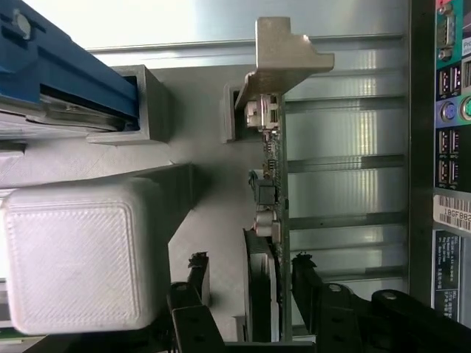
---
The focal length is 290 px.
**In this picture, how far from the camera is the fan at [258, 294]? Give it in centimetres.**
Approx. 12.1 cm

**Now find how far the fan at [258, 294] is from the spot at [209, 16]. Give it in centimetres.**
Approx. 16.9 cm

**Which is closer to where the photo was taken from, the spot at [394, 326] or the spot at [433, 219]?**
The spot at [394, 326]

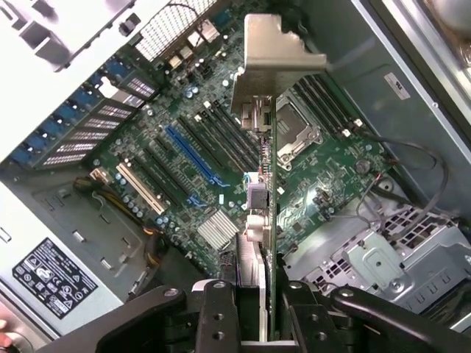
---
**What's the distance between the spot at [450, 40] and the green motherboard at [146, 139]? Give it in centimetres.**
Approx. 33.8 cm

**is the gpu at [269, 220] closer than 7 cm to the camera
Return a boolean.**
False

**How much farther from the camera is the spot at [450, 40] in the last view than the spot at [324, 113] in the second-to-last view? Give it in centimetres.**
4.3 cm

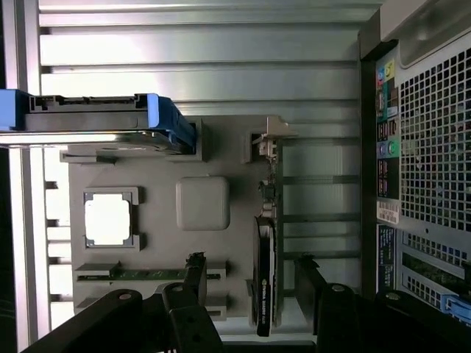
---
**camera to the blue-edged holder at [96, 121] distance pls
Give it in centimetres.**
Approx. 14.4 cm

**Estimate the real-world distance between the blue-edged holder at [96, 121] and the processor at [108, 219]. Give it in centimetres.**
Approx. 15.8 cm

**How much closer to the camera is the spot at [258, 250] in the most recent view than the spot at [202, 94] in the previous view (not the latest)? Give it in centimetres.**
16.0 cm

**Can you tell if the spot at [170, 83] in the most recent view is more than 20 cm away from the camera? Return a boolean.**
True

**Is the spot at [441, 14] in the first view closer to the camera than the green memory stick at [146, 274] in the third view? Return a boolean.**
True

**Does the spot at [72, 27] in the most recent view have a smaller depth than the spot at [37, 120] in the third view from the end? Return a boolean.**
False

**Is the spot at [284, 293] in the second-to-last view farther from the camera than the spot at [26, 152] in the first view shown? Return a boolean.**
False

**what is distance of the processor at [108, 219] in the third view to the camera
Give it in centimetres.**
Approx. 27.7 cm

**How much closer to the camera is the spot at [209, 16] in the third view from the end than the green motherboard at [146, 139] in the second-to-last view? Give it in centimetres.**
20.2 cm

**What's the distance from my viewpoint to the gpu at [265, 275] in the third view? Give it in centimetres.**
Approx. 22.2 cm

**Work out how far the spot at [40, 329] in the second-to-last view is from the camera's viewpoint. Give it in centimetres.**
Approx. 26.7 cm

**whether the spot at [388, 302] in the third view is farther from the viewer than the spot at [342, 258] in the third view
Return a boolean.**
False

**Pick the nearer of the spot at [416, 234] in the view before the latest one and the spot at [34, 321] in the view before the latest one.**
The spot at [34, 321] in the view before the latest one

